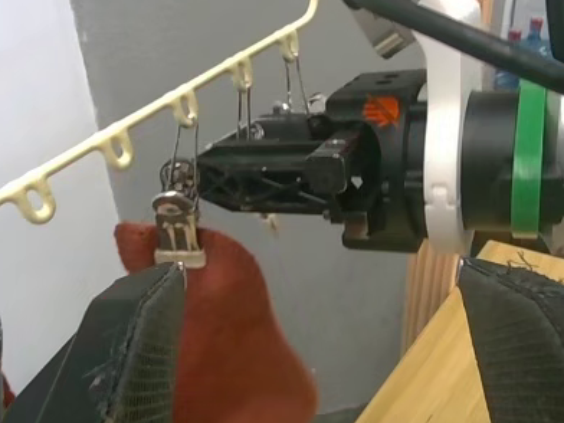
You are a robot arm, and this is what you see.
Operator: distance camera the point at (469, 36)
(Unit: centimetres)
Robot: 12.7 centimeters
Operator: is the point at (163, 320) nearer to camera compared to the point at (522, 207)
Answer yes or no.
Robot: yes
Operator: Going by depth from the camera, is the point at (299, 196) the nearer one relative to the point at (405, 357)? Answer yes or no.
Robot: yes
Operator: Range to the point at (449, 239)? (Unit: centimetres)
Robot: 19.2 centimeters
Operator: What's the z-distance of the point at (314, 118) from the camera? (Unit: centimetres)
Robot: 20.5 centimeters
